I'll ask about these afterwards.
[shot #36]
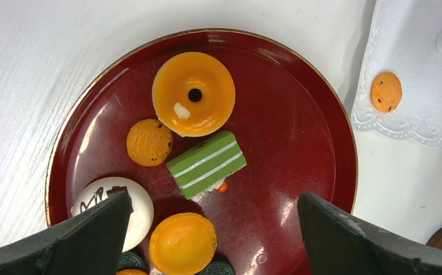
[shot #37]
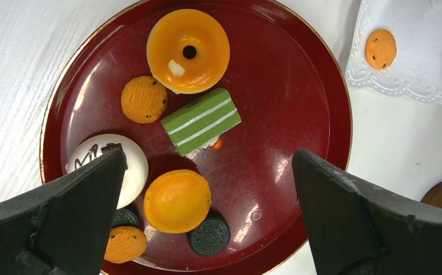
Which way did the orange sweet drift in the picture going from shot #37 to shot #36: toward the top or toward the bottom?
Toward the bottom
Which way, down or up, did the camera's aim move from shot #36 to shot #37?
Down
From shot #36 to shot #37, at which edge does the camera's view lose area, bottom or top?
Top
